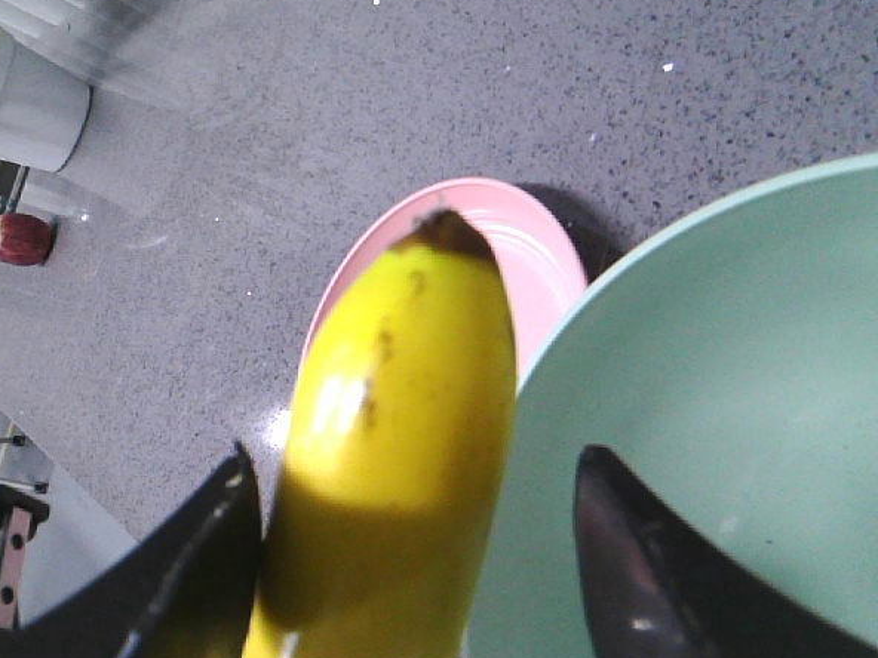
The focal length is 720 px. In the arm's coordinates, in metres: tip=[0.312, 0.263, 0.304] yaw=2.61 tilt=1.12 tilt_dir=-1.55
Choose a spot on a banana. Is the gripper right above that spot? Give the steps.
Banana: pixel (405, 391)
Spot straight below the gripper: (413, 503)
Gap right in the picture ≈ 0.018 m
Gap up in the picture ≈ 0.009 m
Picture right, in the arm's axes = (cos(yaw), sin(yaw)) = (cos(2.61), sin(2.61)) = (-0.862, 0.507)
Picture up, in the arm's axes = (-sin(yaw), cos(yaw)) = (-0.507, -0.862)
Move = gap right × picture right + gap up × picture up = 0.018 × (-0.862, 0.507) + 0.009 × (-0.507, -0.862) = (-0.020, 0.001) m
New position = tip + move = (0.312, 0.263) + (-0.020, 0.001) = (0.292, 0.264) m
Distance to move = √((-0.020)² + 0.001²) = 0.02002 m
Lined up (within 0.02 m)? 0.02002 ≥ 0.02, so no
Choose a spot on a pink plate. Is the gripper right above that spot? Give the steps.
Pink plate: pixel (543, 273)
Spot straight below the gripper: (413, 503)
Gap right in the picture ≈ -0.077 m (as if seen from straight overhead; perspective puts the point's pixel right of the landing spot)
Gap up in the picture ≈ 0.143 m
Picture right, in the arm's axes = (cos(yaw), sin(yaw)) = (cos(2.61), sin(2.61)) = (-0.862, 0.507)
Picture up, in the arm's axes = (-sin(yaw), cos(yaw)) = (-0.507, -0.862)
Move = gap right × picture right + gap up × picture up = -0.077 × (-0.862, 0.507) + 0.143 × (-0.507, -0.862) = (-0.006, -0.162) m
New position = tip + move = (0.312, 0.263) + (-0.006, -0.162) = (0.306, 0.101) m
Distance to move = √((-0.006)² + (-0.162)²) = 0.162 m
Lined up (within 0.02 m)? 0.162 ≥ 0.02, so no
